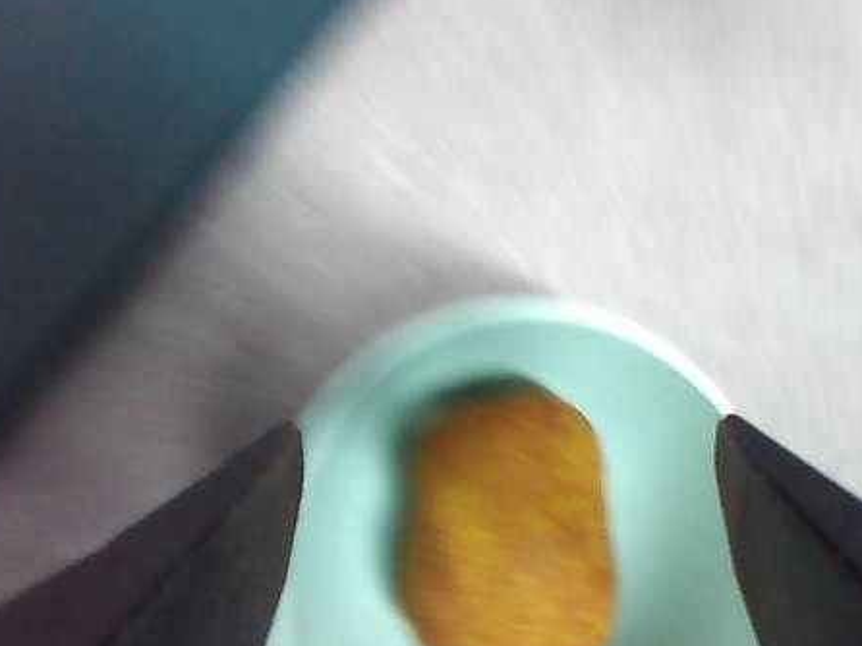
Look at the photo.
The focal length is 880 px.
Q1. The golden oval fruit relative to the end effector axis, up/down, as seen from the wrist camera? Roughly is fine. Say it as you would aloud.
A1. six centimetres down

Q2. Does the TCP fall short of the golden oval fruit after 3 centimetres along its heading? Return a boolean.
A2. true

